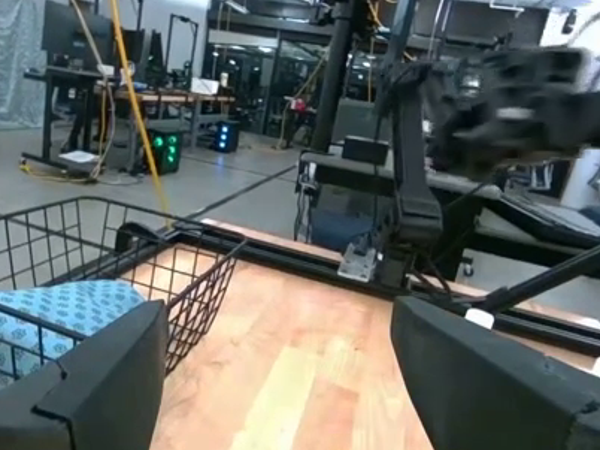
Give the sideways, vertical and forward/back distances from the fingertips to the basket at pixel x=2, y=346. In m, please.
left by 0.18, then down by 0.14, then forward by 0.20
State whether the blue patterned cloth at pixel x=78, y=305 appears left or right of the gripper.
left
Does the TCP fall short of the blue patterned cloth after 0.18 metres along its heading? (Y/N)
Y
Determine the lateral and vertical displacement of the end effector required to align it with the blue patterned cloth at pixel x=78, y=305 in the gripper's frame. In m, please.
left by 0.15, then down by 0.16
